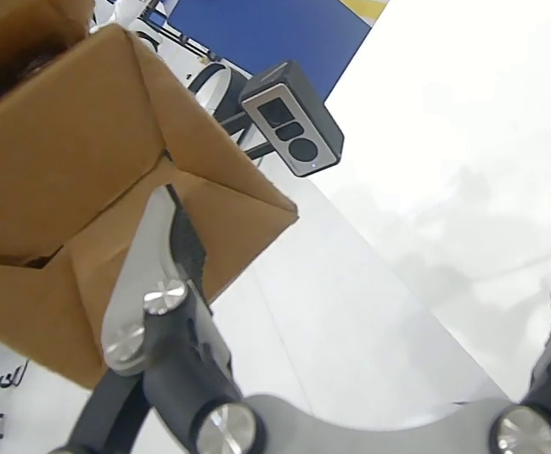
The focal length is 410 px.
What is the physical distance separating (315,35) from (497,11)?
1095 mm

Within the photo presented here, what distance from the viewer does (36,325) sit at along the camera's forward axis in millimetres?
137

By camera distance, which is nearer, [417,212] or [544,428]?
[544,428]

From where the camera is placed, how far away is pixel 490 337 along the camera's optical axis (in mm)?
328

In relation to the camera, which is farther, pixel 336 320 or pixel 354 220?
pixel 336 320

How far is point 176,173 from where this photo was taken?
0.446 feet

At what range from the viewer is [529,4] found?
381 millimetres

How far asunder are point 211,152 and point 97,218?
0.128 feet

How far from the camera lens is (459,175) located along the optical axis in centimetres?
39.8

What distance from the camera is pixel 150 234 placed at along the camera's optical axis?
0.363ft

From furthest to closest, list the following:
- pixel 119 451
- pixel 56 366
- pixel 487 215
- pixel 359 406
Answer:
pixel 359 406 → pixel 487 215 → pixel 56 366 → pixel 119 451

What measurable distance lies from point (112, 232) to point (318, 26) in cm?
148.1

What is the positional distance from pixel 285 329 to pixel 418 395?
64.3 cm

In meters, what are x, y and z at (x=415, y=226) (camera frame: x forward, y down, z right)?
(0.428, 0.000, 0.155)

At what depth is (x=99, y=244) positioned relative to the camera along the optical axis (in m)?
0.14

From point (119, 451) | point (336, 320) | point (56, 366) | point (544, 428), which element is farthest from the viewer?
point (336, 320)

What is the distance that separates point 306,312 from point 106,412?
155.7 centimetres

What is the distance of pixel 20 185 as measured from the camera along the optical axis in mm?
121

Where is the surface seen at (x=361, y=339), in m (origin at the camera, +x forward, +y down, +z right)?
(1.350, 0.360, 0.289)

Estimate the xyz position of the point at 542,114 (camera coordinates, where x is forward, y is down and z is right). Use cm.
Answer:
(33.7, -10.5, 25.6)

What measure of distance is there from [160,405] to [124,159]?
7.4 cm

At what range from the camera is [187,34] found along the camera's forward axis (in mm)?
1273

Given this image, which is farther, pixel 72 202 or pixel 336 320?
pixel 336 320
